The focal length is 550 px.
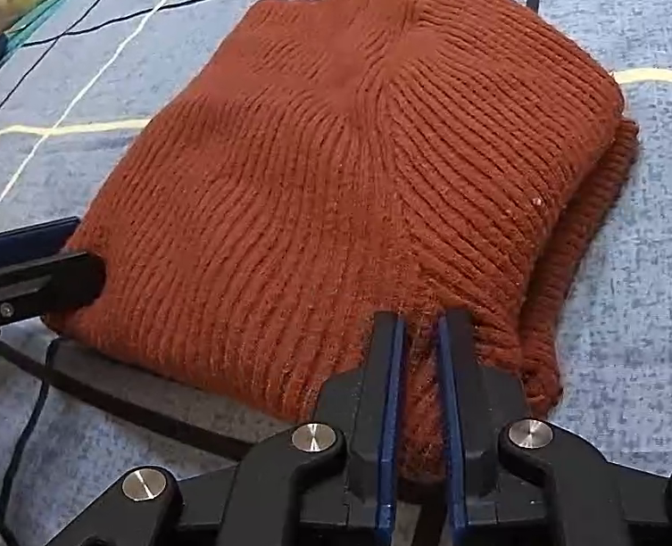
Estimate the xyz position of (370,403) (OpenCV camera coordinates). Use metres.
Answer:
(0.005, 0.022, 0.092)

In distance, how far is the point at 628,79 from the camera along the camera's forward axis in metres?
0.17

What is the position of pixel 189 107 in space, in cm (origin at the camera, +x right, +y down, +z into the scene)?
(-5.9, -6.3, 20.3)

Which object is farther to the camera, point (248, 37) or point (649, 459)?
point (248, 37)

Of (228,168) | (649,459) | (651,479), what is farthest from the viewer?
(228,168)

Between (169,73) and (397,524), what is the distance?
30.2 centimetres

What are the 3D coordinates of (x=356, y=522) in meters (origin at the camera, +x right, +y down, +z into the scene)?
(0.002, 0.035, 0.071)

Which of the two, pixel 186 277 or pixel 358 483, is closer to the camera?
pixel 358 483

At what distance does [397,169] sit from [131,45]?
0.34 meters

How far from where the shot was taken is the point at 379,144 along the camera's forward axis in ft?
0.50

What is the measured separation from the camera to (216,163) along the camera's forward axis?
0.586ft

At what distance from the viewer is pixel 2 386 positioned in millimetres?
213

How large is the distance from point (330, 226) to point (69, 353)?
5.23 inches

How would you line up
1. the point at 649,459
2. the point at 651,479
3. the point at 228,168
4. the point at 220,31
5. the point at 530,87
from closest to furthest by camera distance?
1. the point at 651,479
2. the point at 649,459
3. the point at 530,87
4. the point at 228,168
5. the point at 220,31

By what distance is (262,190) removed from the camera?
0.533 ft

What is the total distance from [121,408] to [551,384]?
14.1cm

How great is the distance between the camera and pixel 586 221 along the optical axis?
14.4 centimetres

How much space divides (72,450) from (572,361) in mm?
170

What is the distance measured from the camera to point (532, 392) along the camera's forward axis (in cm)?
12.5

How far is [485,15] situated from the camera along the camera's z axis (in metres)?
0.18

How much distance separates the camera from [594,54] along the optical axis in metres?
0.19

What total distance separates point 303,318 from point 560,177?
0.246ft

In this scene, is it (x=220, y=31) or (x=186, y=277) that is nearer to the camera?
(x=186, y=277)
